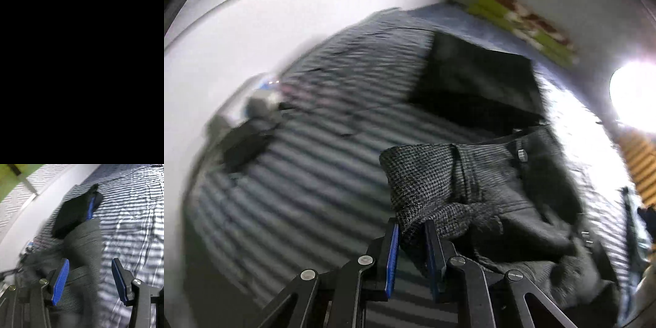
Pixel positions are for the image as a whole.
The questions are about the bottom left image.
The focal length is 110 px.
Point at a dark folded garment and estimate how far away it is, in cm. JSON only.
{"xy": [75, 213], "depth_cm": 41.4}
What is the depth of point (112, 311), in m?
0.183
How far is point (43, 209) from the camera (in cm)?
75.6
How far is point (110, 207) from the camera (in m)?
0.437
